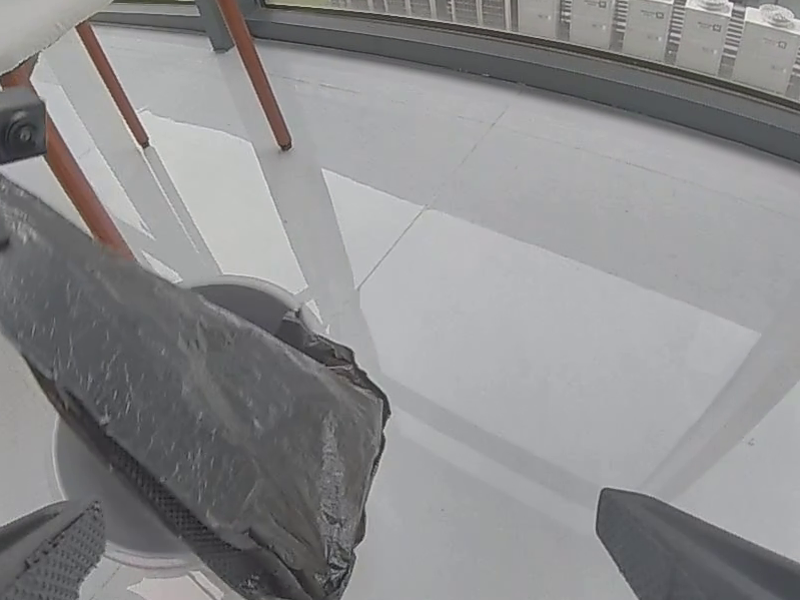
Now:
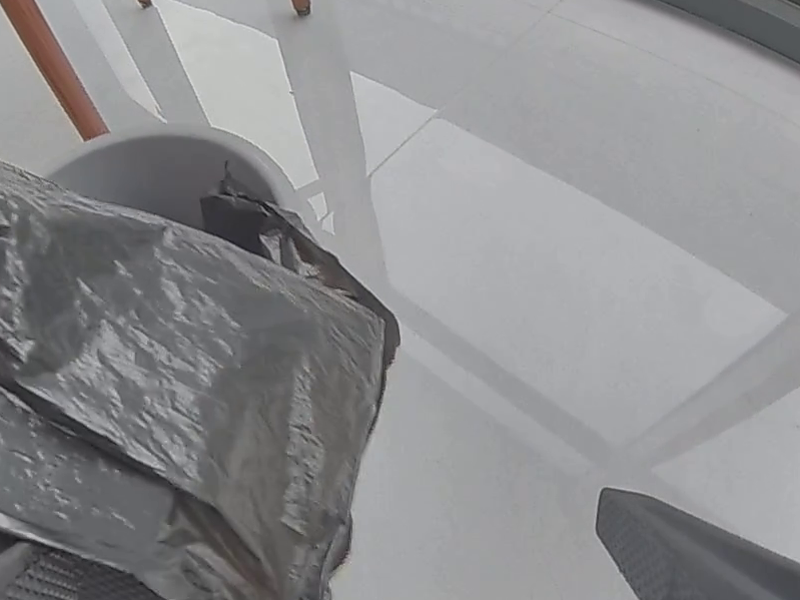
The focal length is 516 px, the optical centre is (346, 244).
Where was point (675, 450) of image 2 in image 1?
[629, 475]
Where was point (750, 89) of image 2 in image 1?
[668, 167]
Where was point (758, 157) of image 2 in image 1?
[678, 226]
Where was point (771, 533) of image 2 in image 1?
[720, 529]
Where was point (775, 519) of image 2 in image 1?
[722, 518]
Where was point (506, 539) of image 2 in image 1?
[502, 562]
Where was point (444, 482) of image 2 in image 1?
[446, 524]
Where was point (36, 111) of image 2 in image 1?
hidden
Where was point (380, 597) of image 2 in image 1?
out of view
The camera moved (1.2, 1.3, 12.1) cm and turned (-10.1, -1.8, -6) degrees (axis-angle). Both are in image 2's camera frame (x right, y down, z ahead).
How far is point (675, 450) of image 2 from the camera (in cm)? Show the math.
Same point in image 1: (629, 475)
Lens distortion: too large to triangulate
Estimated depth: about 34.3 cm
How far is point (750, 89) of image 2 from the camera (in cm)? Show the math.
Same point in image 1: (668, 167)
Lens distortion: too large to triangulate
Estimated depth: about 53.4 cm
